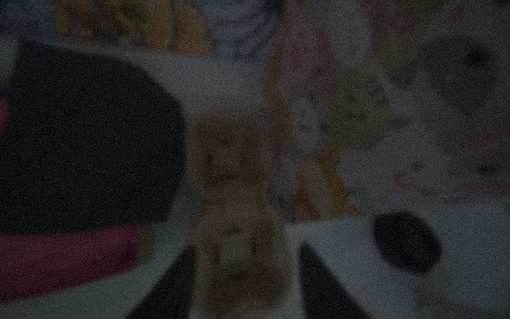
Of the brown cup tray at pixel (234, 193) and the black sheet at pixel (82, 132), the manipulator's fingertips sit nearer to the brown cup tray.
